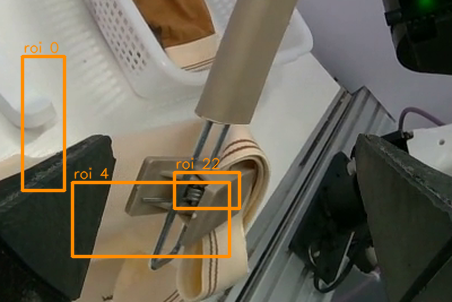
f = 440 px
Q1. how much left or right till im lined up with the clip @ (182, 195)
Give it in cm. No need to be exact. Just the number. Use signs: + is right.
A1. -2

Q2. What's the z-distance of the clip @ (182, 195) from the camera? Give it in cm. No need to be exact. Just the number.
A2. 15

